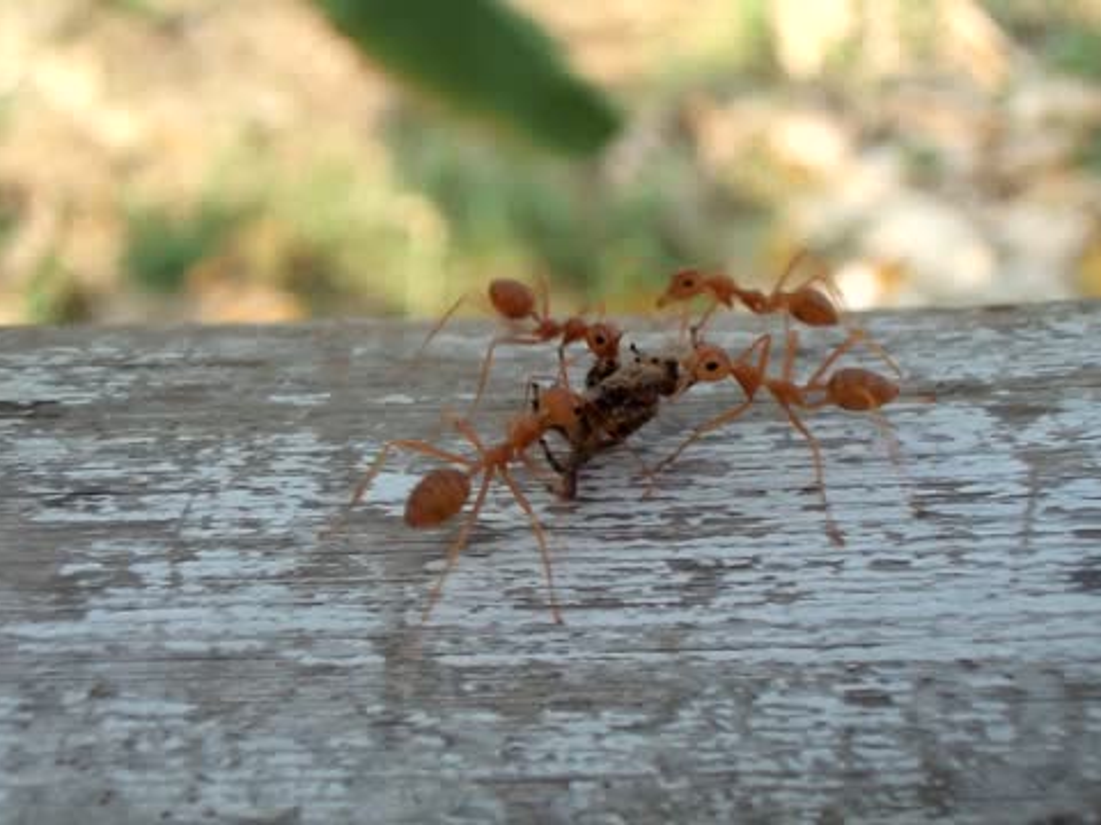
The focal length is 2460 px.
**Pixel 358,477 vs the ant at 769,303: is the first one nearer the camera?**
Yes

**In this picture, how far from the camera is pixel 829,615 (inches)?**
It's 3.3 inches away.

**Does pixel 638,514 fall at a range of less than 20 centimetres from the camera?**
Yes

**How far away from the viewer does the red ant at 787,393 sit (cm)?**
9.9 centimetres or so.

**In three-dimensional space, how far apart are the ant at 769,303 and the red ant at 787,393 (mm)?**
17 millimetres

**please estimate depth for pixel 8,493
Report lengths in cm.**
9.3 centimetres from the camera.

